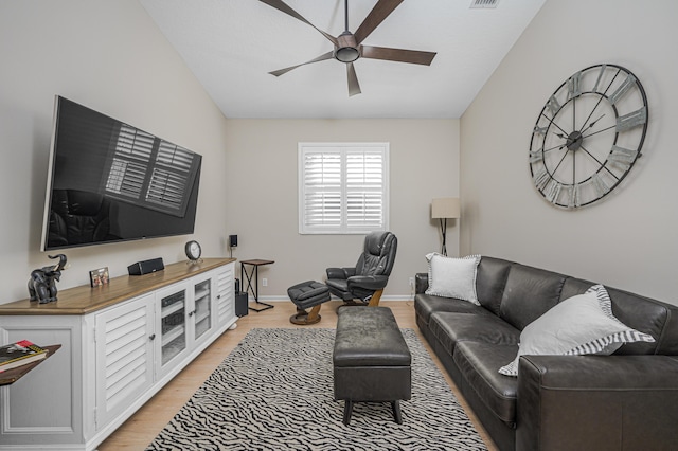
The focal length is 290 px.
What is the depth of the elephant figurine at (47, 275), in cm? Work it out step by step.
Opposite edges: (52, 255), (39, 303)
Actual size ≈ 28.2 cm
Apparent size = √((52 - 39)² + (303 - 255)²) = 50 px
Distance = focal length × actual size / apparent size = 290 × 28.2 / 50 = 163.6 cm
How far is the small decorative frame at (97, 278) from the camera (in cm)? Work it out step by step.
Opposite edges: (89, 279), (109, 275)
Actual size ≈ 14.6 cm
Apparent size = √((109 - 89)² + (279 - 275)²) = 20 px
Distance = focal length × actual size / apparent size = 290 × 14.6 / 20 = 211.7 cm
